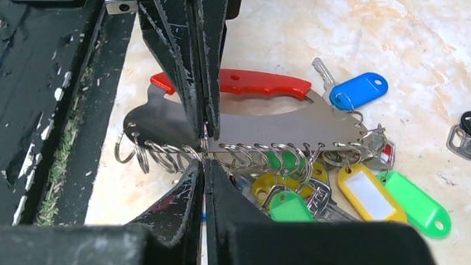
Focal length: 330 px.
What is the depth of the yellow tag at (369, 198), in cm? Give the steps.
Real size ~ 2.2 cm
Edges: (356, 209), (383, 187)
Apparent size = sqrt((383 - 356)**2 + (209 - 187)**2) = 35 px
Distance = focal length * real size / apparent size = 330 * 2.2 / 35 = 20.7 cm
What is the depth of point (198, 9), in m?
0.14
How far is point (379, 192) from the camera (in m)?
0.20
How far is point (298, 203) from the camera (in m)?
0.19
